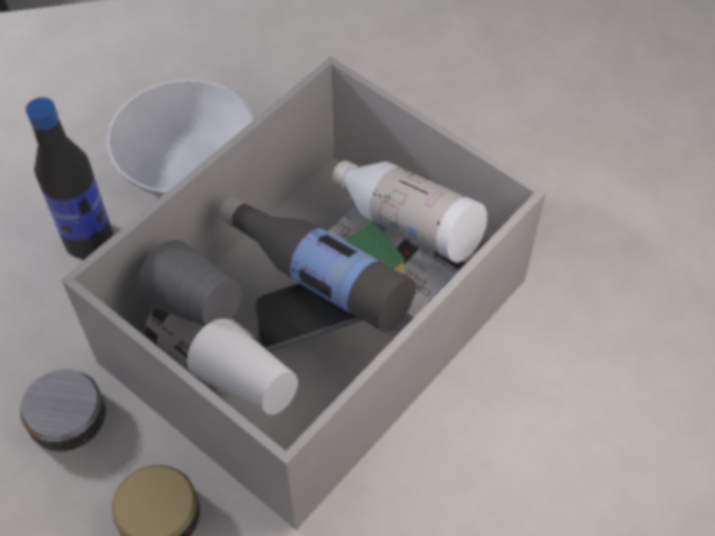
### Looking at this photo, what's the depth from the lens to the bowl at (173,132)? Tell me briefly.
It's roughly 136.8 cm from the lens.

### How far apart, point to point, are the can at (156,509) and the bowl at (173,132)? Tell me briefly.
They're about 52.0 cm apart.

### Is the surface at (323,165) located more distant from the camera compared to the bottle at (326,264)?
Yes.

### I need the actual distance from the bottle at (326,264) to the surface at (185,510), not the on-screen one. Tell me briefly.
Approximately 28.2 cm.

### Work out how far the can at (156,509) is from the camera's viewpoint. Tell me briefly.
The can at (156,509) sits about 105.6 cm away.

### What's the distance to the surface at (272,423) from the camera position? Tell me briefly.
It's 114.3 cm away.

